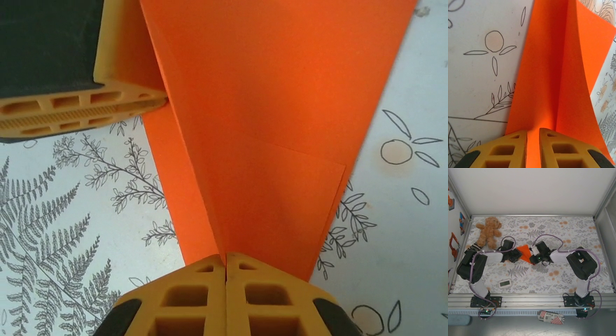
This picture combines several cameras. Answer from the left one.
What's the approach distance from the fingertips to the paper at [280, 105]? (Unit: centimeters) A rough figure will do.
3 cm
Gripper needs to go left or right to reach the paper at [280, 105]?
right
